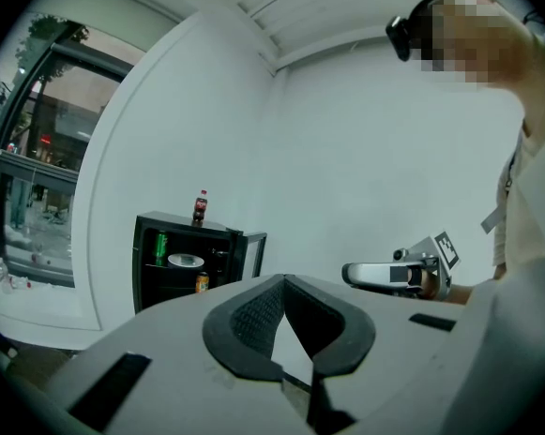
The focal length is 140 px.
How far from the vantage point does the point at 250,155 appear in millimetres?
1025

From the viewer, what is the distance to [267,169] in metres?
0.999

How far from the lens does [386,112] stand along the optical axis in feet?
1.797

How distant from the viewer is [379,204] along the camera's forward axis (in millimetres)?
567

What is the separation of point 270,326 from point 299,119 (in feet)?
3.800

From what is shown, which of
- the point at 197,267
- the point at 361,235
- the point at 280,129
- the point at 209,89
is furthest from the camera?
the point at 280,129

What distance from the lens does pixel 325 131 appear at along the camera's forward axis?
0.768 m

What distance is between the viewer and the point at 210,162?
806 millimetres

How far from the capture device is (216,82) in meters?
0.710

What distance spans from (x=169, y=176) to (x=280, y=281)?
824mm

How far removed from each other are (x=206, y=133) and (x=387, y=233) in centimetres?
113.2

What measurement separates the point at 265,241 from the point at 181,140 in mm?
789

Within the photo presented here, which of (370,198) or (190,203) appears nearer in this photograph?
(370,198)

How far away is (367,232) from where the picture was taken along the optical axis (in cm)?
58.7

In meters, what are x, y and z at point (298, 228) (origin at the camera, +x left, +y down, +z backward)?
(-0.149, 0.062, -0.795)

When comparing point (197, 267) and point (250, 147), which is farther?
point (250, 147)

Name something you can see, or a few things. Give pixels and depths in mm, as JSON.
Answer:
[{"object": "fridge", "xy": [186, 262], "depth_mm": 510}]

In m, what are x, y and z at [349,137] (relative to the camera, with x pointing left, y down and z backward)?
(-0.444, -0.461, -0.679)
